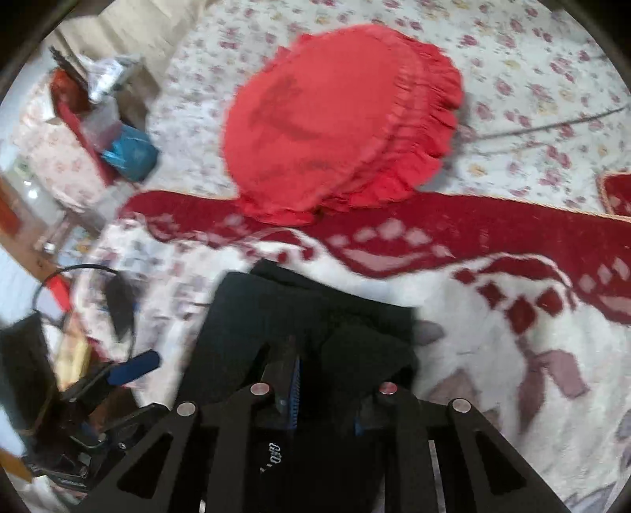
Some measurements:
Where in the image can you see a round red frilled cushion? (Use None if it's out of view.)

338,126

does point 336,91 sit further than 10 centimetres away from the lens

yes

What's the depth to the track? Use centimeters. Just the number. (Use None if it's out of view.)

None

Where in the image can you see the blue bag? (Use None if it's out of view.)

130,154

